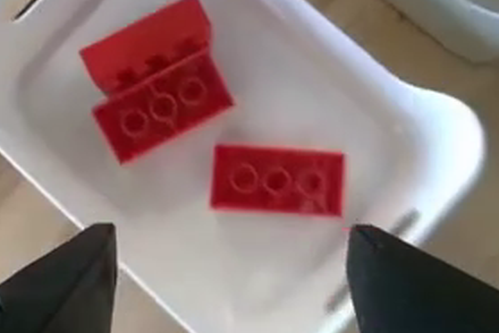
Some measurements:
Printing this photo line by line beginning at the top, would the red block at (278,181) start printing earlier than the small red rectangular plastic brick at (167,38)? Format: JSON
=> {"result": "no"}
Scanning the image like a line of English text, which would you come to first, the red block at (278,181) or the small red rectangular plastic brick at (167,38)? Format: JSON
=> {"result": "the small red rectangular plastic brick"}
